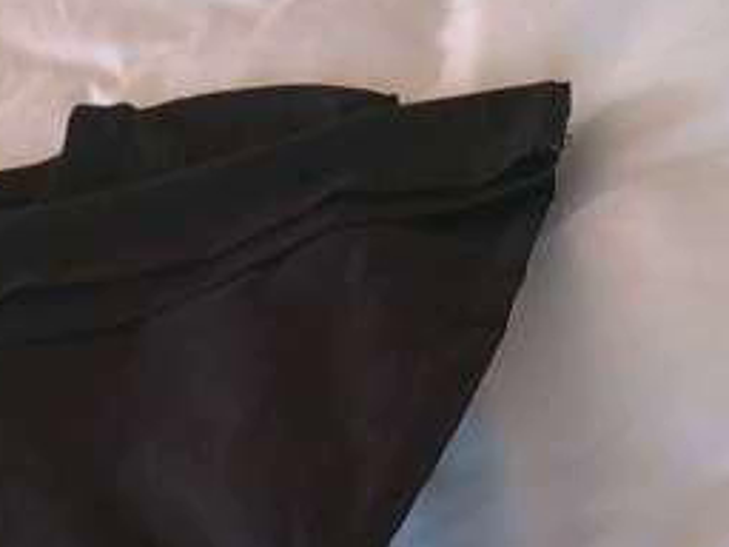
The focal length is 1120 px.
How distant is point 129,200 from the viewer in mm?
389

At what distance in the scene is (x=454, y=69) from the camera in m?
0.455

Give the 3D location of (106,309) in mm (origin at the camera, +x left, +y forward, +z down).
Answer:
(88, 375, 12)

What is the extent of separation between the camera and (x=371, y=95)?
43.3cm

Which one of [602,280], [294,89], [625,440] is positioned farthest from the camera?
[294,89]

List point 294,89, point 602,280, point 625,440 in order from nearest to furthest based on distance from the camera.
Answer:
point 625,440 < point 602,280 < point 294,89

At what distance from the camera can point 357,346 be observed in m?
0.320

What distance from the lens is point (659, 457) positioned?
0.282 m

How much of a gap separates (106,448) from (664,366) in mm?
160

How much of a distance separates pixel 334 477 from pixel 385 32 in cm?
26.9

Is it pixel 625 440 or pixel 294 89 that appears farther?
pixel 294 89

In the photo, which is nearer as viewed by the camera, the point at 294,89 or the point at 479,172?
the point at 479,172

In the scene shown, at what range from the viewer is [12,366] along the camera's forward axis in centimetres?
36.9

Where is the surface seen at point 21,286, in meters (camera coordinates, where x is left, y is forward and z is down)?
(0.121, 0.385, 0.005)

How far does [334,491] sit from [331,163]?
0.445 ft

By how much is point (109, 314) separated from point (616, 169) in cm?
17.1

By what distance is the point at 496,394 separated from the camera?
31.7 centimetres

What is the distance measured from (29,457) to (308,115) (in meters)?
0.174

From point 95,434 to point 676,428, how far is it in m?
0.166

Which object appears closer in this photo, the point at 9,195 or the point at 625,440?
the point at 625,440

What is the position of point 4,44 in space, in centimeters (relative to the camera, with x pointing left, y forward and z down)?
(20.9, 64.7, -13.2)

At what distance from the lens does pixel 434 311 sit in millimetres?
326

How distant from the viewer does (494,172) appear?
36.5 cm
